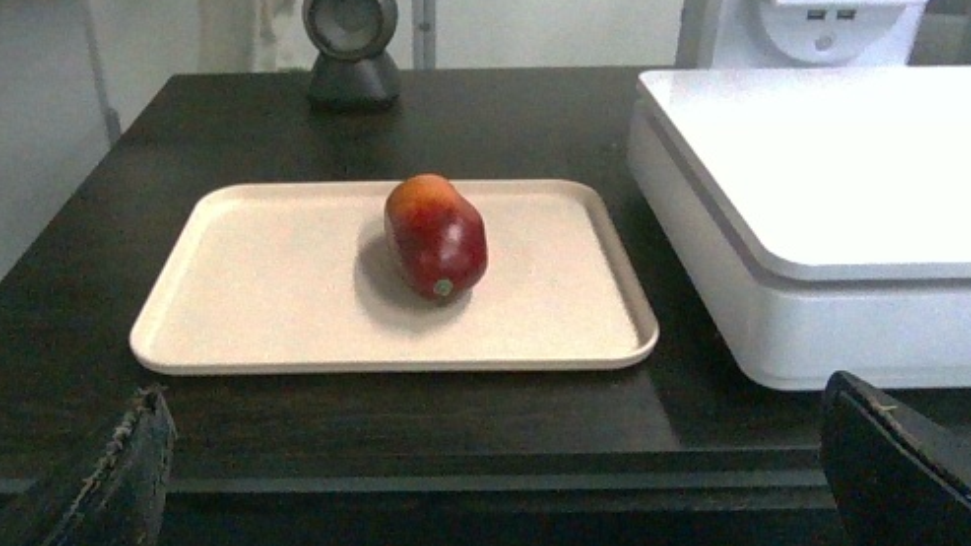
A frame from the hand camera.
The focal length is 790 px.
Looking down the gripper's axis, how far ahead of the tips is the mango?
a. 33.6 cm
b. 49.1 cm
-> a.
